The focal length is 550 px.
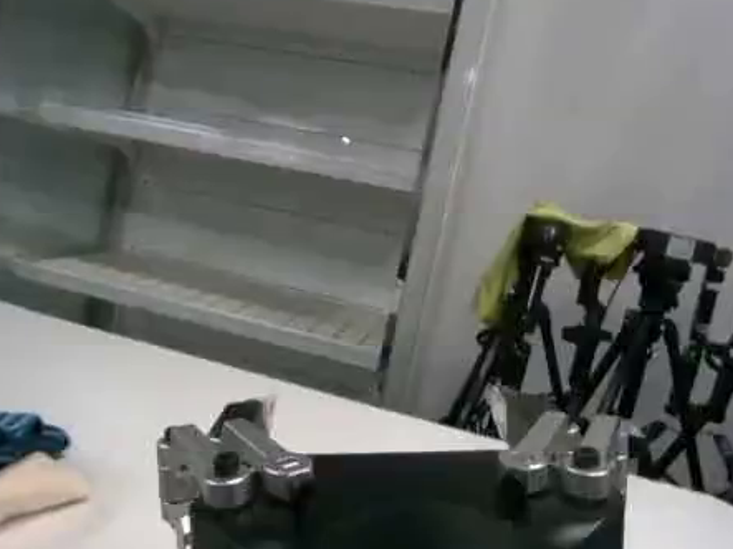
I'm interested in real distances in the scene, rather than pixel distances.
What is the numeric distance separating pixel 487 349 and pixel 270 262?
0.669 m

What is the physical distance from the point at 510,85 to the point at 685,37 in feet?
1.530

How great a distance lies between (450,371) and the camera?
1575mm

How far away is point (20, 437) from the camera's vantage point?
0.381 metres

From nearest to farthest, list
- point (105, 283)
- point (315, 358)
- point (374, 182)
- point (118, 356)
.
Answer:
point (118, 356) → point (374, 182) → point (105, 283) → point (315, 358)

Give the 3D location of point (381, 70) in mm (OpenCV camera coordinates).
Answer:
(39, -535, 1451)

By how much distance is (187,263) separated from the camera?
5.163 ft

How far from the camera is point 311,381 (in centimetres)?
150.7

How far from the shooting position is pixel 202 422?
53.8 cm

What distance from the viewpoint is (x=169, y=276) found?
140.6 cm

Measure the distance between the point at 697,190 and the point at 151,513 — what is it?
5.127ft

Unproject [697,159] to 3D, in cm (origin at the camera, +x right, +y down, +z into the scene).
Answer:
(89.4, -31.0, 146.5)

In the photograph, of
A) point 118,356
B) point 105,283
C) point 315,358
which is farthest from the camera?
point 315,358

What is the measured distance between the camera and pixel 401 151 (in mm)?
1452

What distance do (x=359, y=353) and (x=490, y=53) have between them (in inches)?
37.59

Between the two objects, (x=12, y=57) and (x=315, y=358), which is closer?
(x=12, y=57)

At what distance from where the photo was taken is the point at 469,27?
1.428 m

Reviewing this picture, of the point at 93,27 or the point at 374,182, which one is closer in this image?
the point at 374,182

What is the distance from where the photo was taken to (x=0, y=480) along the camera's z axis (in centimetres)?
34.7

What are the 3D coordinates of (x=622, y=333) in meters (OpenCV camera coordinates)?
(0.552, 0.126, 1.164)

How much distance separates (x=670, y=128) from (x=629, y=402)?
778mm

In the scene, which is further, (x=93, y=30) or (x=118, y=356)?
(x=93, y=30)

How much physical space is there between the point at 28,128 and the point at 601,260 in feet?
4.266
